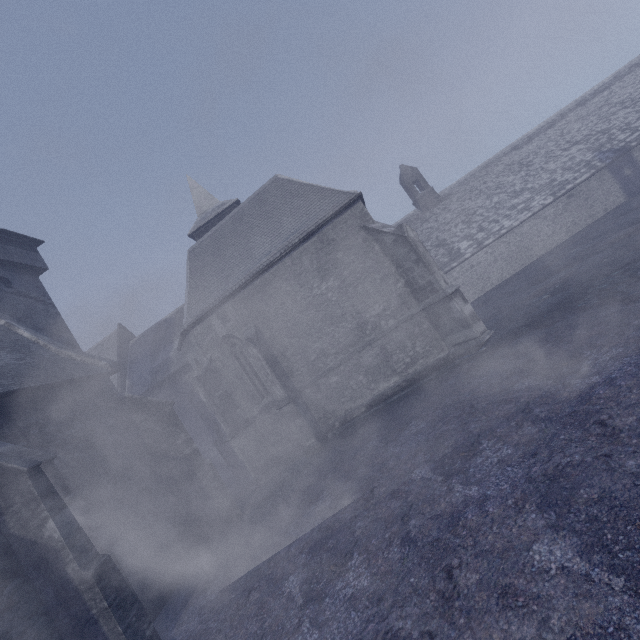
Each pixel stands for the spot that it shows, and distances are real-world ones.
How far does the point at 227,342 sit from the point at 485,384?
11.0 meters

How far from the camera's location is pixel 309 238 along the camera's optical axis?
13.6 m

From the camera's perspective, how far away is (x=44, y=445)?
8.44 m

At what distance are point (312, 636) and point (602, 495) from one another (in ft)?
14.7

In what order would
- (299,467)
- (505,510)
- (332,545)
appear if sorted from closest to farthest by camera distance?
(505,510) → (332,545) → (299,467)

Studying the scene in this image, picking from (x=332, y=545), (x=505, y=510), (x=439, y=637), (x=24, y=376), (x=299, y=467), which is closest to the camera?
(x=439, y=637)

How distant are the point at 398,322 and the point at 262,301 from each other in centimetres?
599

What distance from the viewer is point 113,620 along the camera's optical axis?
6449mm

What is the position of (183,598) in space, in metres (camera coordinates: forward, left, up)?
(8.41, 3.59, -7.32)

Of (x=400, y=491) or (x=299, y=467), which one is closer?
(x=400, y=491)

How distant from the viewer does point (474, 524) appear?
480cm

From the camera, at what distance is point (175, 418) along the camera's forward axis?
11734 millimetres

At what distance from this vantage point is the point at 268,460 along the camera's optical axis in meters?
14.5

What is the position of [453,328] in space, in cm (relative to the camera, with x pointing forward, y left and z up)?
(1197, -499, -32)

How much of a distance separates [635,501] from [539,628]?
1832mm

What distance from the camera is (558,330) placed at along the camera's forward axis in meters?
9.34

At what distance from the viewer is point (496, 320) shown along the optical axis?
1449 centimetres

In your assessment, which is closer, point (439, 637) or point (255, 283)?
point (439, 637)

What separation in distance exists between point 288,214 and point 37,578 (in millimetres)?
13929

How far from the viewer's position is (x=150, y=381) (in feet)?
67.8

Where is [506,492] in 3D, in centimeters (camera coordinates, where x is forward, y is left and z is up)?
(498, -290, -269)

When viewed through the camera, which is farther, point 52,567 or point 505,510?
point 52,567

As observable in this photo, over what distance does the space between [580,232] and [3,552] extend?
3063cm
